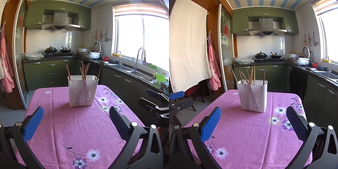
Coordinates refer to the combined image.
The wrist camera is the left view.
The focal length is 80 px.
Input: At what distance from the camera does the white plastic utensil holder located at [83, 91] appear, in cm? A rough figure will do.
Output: Approx. 38 centimeters
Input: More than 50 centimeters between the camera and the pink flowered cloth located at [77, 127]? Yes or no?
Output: No
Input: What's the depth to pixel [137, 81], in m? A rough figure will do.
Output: Approx. 0.78 meters
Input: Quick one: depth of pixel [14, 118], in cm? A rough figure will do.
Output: Approx. 87 centimeters
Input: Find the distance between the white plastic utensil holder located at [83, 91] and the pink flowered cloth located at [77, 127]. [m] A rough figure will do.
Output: Approx. 0.17 meters
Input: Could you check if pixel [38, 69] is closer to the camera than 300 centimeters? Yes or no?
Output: Yes
